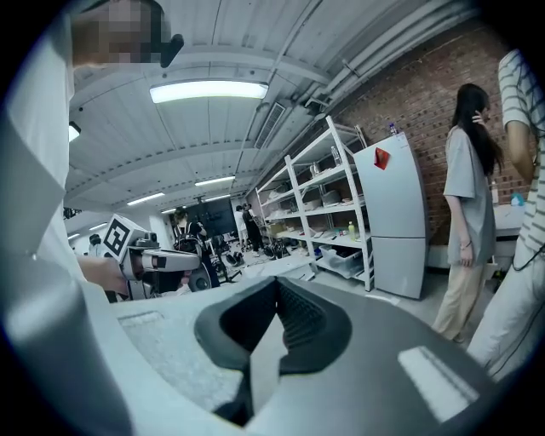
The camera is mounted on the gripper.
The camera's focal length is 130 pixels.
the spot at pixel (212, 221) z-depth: 7.6 ft
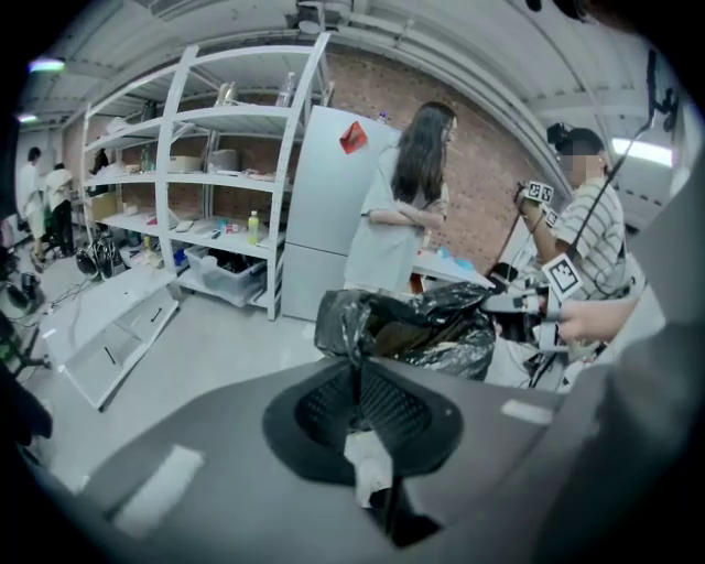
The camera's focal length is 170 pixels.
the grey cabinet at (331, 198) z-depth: 3.1 ft
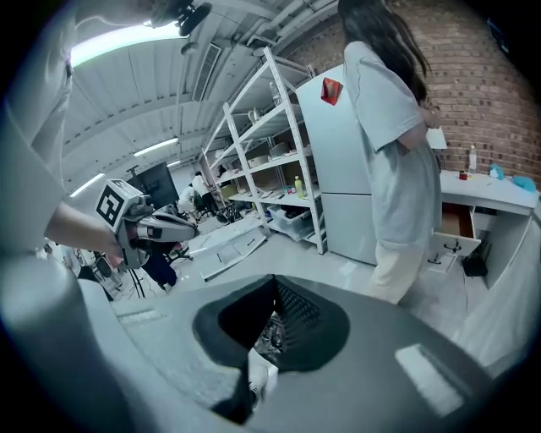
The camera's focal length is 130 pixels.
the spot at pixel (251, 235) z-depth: 5.5 ft
